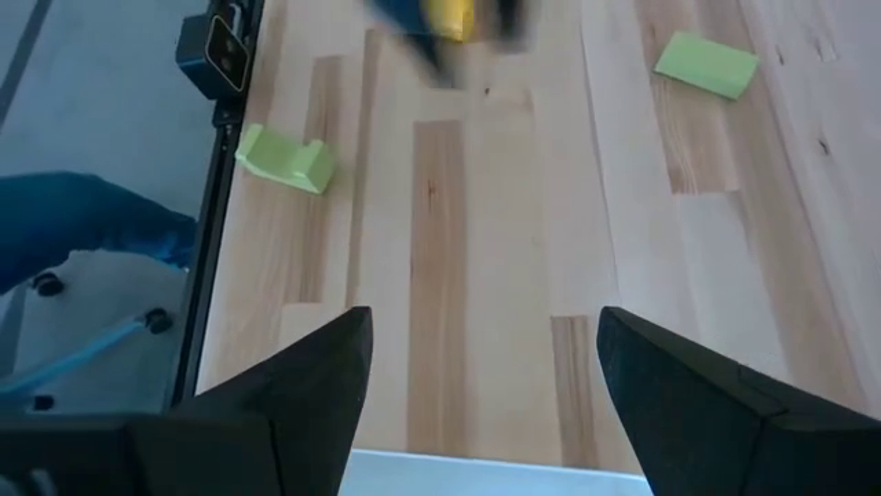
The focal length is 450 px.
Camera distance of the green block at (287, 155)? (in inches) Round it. Estimated at 13 in.
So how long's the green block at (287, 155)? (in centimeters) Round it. Roughly 7 cm at its longest.
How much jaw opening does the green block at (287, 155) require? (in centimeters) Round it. Around 4 cm, I'd say.
